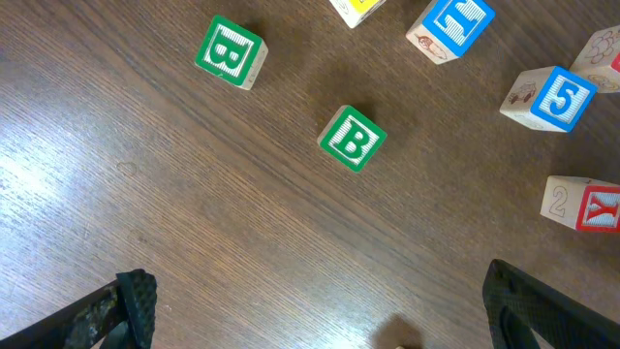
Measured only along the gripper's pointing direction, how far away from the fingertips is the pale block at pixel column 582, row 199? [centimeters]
10.1
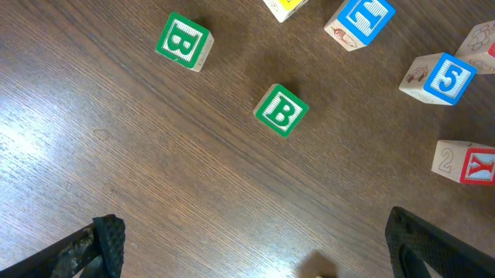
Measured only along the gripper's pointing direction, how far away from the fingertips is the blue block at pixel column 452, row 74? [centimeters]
11.6
